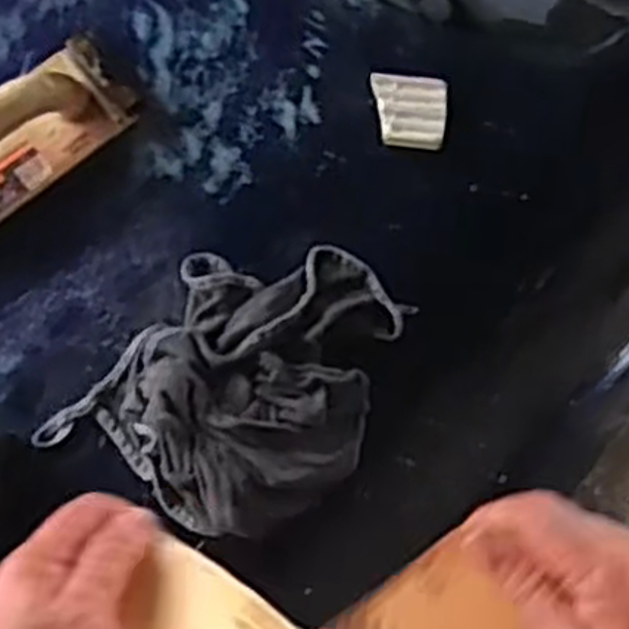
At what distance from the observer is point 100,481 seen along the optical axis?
0.753 meters

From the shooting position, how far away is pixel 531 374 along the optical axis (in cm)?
91.4

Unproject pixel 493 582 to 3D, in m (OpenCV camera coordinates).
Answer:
(0.073, 0.109, 0.432)

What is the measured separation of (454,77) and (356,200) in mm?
126

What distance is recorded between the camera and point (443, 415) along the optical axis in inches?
32.93

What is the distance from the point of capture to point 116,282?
0.779 meters

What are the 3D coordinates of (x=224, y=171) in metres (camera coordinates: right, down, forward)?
(-0.068, -0.109, 0.800)

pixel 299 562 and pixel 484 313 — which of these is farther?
pixel 484 313

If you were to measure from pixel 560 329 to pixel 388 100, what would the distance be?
0.262 m

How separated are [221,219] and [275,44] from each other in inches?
6.01

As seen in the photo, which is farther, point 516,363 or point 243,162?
point 516,363

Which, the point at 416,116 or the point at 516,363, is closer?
the point at 416,116

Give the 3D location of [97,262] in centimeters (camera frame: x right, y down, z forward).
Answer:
(-16.0, -3.9, 78.6)

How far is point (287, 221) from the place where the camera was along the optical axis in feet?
2.577

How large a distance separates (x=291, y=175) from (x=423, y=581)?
41.4 centimetres

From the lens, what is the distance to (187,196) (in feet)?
2.605

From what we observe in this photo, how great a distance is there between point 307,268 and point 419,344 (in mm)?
102

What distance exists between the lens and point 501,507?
423 mm

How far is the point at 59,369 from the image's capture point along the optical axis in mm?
765

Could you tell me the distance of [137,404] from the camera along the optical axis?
2.409 feet

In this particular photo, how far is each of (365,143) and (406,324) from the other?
0.466ft
